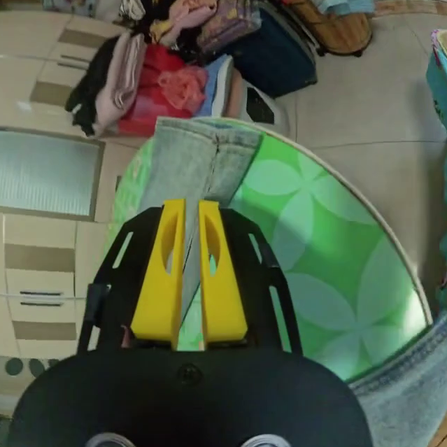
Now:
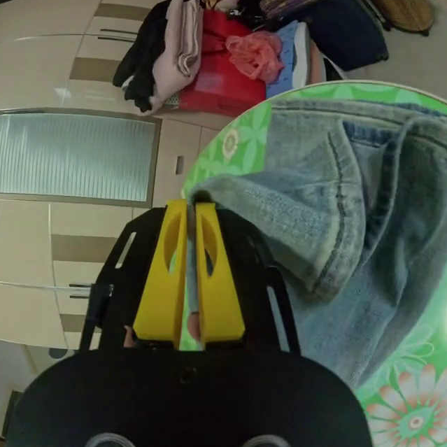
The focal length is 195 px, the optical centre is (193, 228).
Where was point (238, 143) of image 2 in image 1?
[140, 167]
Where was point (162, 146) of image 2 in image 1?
[104, 166]
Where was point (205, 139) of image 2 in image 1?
hidden
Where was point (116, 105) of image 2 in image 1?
[67, 127]
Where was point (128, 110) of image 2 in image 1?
[76, 133]
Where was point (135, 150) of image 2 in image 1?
[80, 169]
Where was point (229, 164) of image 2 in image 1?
[135, 183]
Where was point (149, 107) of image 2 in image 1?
[92, 132]
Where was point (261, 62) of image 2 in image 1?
[187, 95]
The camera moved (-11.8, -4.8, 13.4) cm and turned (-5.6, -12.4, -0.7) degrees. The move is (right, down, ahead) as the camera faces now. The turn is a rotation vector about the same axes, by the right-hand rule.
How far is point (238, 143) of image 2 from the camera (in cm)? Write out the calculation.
Same point in image 1: (140, 167)
Lens distortion: too large to triangulate
Depth by eye ≈ 34.3 cm
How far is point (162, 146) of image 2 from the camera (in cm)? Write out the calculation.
Same point in image 1: (104, 166)
Lens distortion: too large to triangulate
Depth by eye ≈ 93.4 cm
